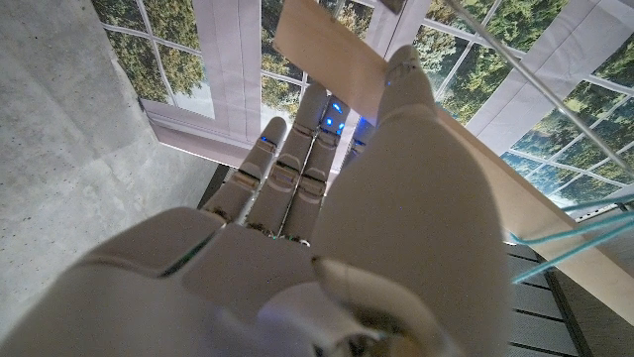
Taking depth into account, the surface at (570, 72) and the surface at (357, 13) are 0.472 meters apart.
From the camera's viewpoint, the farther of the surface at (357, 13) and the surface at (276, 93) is the surface at (276, 93).
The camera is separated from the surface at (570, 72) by 0.474 meters.
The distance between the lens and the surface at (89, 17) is 0.574 meters.
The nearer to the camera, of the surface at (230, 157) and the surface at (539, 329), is the surface at (230, 157).
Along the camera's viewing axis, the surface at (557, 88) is 0.498 meters out.
